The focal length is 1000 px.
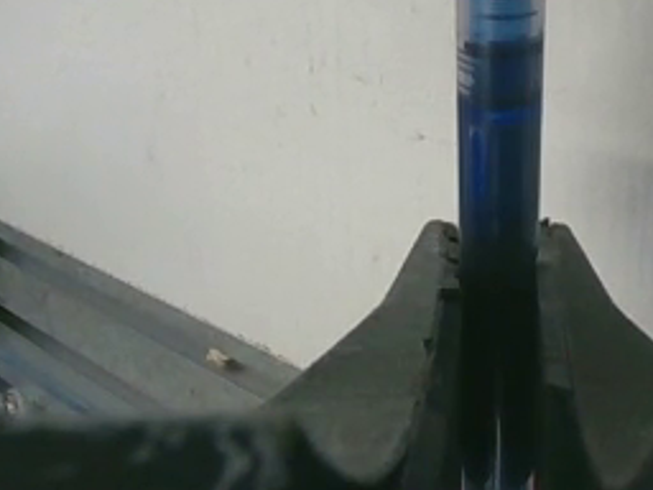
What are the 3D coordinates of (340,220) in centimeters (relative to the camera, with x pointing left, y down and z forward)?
(-0.4, -0.6, 24.5)

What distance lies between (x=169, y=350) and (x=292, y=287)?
2.88 inches

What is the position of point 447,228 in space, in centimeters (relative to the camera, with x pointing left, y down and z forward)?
(-1.7, -0.2, 14.2)

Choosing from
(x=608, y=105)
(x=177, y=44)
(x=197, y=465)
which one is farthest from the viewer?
(x=177, y=44)

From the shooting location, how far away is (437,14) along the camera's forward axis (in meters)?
0.203

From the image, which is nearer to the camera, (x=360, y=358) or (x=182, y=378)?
(x=360, y=358)

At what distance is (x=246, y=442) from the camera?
4.0 cm

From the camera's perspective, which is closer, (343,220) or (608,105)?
(608,105)

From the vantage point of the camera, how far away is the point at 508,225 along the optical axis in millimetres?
112

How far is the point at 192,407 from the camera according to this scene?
0.325 meters

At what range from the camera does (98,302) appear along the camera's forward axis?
0.357 metres

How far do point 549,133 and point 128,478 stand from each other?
6.40 inches

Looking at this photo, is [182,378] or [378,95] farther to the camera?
[182,378]

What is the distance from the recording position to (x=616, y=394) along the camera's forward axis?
0.084 meters

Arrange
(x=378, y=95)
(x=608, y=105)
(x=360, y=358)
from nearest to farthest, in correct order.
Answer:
1. (x=360, y=358)
2. (x=608, y=105)
3. (x=378, y=95)

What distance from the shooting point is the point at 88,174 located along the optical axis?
33.9 cm

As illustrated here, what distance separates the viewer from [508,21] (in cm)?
10.0

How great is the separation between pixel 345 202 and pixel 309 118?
0.88 inches

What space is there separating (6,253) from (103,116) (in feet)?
0.356

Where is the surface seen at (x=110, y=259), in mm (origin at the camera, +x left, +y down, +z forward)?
(68, 3, 340)

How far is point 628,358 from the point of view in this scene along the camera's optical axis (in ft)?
0.303

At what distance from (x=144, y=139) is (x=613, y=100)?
0.169 metres

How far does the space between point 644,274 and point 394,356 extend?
3.86 inches
